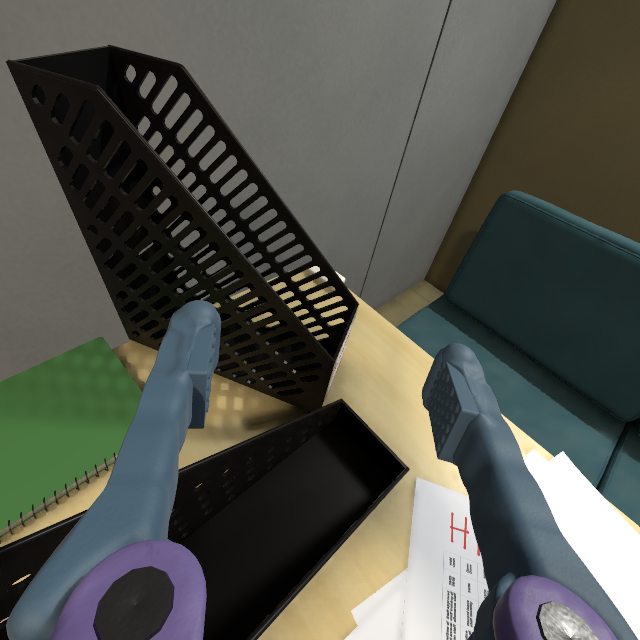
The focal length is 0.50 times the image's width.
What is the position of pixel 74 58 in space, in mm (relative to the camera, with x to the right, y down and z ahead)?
(-182, -194, 250)

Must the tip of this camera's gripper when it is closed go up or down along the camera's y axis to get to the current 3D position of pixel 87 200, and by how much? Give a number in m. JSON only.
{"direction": "up", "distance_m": 0.120}

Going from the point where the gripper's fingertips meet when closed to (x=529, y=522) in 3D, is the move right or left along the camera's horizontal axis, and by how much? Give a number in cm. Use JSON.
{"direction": "right", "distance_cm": 4.2}

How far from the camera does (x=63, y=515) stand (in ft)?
0.957

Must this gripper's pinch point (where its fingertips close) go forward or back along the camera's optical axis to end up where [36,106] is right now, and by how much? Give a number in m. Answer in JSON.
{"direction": "forward", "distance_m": 0.096}

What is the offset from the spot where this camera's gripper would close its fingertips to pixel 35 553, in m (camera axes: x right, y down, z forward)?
(-0.133, 0.093, 0.019)

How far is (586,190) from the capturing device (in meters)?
1.149

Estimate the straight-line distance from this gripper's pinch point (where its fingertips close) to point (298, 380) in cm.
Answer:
22.3

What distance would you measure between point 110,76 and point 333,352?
1.145 ft

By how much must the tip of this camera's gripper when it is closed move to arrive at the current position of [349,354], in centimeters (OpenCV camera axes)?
(3.7, 3.2, 31.8)

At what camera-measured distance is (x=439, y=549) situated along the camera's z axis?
311 mm

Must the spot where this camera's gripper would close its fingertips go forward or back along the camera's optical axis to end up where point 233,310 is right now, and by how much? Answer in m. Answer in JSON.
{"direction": "forward", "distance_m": 0.174}

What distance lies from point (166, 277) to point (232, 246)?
0.234 metres

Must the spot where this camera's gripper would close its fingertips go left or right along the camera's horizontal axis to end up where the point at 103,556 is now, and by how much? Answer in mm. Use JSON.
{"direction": "left", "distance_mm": 36}

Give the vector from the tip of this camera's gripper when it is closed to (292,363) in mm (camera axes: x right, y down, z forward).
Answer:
(-30, 29, 200)

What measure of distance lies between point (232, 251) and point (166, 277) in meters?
0.231

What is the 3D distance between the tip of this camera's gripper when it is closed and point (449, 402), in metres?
0.048

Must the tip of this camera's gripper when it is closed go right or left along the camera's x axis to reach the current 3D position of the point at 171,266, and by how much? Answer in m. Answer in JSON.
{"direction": "left", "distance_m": 0.134}

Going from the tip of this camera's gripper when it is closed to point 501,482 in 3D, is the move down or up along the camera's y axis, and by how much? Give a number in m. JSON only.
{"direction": "down", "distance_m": 0.025}

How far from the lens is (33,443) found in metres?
0.316
